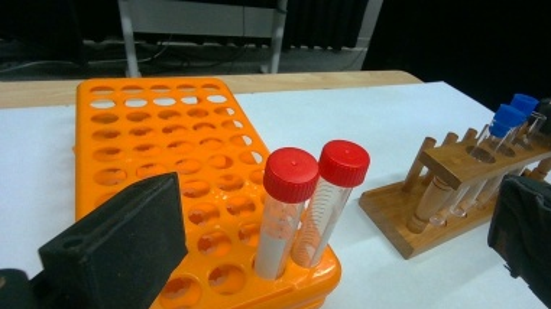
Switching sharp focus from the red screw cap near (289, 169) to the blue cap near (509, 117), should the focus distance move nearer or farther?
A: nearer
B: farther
B: farther
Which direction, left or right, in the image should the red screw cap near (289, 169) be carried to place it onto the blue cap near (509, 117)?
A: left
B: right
B: right
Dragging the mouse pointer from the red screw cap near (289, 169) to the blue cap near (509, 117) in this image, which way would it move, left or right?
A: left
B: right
B: right
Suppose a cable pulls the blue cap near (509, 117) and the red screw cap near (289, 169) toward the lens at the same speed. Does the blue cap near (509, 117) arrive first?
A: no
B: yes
A: no
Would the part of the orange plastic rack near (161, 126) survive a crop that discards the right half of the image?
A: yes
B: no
A: yes
